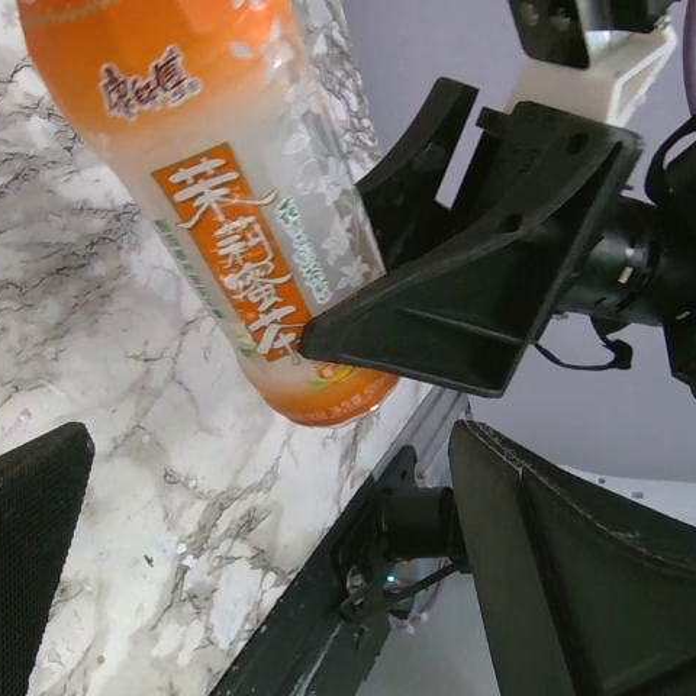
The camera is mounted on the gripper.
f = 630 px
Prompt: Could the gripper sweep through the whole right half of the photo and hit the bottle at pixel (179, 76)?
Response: no

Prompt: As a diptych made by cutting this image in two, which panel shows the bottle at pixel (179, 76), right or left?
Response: left

